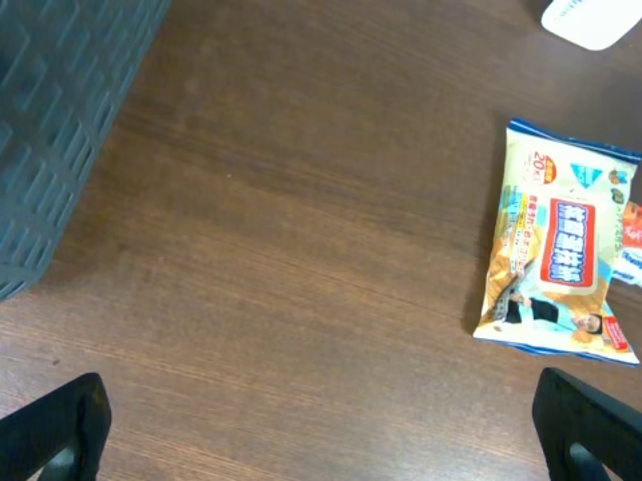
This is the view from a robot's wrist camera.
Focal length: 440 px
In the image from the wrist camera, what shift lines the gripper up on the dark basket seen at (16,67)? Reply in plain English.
Correction is 13.2 centimeters to the left and 5.8 centimeters up.
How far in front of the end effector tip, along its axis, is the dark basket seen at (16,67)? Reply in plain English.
That'd be 12.9 centimeters.
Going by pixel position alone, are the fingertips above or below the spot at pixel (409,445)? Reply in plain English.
In the shot, the fingertips are above the spot at pixel (409,445).
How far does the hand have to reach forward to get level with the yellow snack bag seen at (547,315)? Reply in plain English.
About 24.3 centimeters, forward only.
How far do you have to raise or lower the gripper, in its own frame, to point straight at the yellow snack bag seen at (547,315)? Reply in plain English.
For the arm to point straight at the yellow snack bag seen at (547,315), its up/down shift in gripper coordinates is 15.5 centimeters down.
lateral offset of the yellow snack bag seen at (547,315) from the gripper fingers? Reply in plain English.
Close to 19.8 centimeters to the right.
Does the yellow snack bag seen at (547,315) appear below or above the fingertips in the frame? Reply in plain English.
The yellow snack bag seen at (547,315) appears above the fingertips in the frame.
